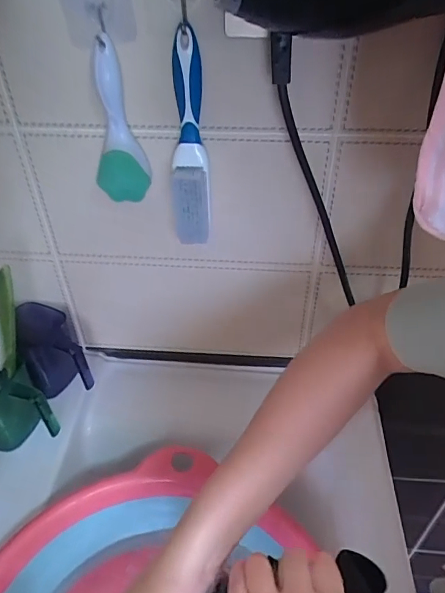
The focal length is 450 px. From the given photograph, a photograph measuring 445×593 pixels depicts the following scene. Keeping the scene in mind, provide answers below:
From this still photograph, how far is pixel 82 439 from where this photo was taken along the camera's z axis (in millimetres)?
574

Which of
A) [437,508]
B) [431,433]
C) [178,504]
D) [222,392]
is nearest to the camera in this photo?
[178,504]

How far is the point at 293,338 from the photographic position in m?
0.590

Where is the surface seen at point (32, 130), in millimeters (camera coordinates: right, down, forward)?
(-183, -159, 432)

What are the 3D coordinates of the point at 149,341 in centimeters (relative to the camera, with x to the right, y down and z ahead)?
(-9.9, 6.1, 61.1)

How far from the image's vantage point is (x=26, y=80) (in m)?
0.403

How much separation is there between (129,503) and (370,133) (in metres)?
0.438

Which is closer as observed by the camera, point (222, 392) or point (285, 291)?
point (285, 291)

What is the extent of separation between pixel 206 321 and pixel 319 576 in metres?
0.339

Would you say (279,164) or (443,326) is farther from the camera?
(279,164)

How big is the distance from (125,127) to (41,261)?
0.213 meters

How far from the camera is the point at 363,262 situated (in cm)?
49.8

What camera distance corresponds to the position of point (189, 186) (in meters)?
0.409

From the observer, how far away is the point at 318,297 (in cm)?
53.5

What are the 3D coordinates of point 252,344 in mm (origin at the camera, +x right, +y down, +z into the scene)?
(40, 64, 600)

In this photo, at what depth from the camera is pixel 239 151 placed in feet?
1.392

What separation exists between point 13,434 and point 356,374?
0.402 m

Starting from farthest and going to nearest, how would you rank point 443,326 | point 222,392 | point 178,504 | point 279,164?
1. point 222,392
2. point 178,504
3. point 279,164
4. point 443,326

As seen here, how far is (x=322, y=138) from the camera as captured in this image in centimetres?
41.1

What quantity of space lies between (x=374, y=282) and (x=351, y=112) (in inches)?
7.73

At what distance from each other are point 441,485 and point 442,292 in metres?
0.639

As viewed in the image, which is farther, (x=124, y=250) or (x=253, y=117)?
(x=124, y=250)

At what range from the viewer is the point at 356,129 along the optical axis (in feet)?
1.326
